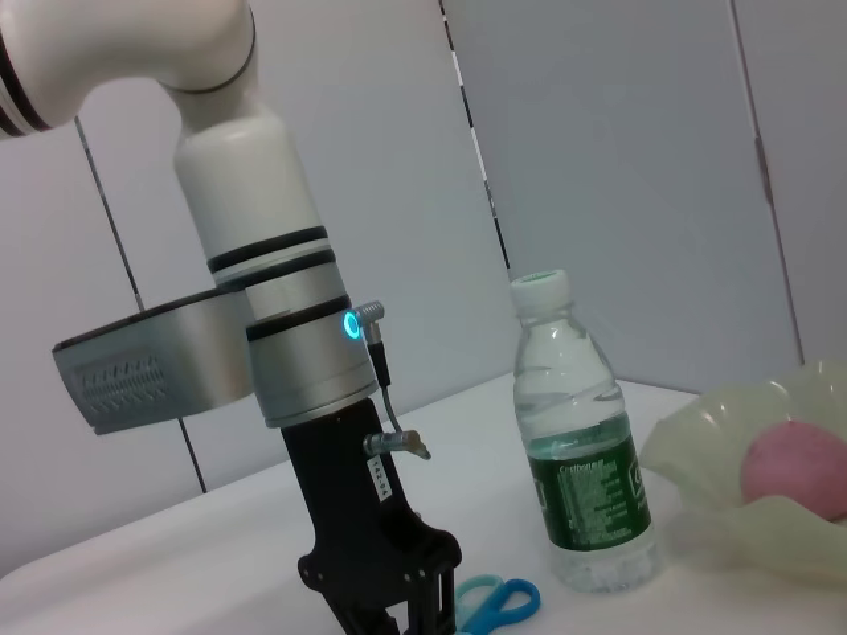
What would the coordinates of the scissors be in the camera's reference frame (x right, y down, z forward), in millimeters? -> (30, 165, 448)
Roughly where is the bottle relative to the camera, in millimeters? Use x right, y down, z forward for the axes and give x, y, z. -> (73, 41, 424)
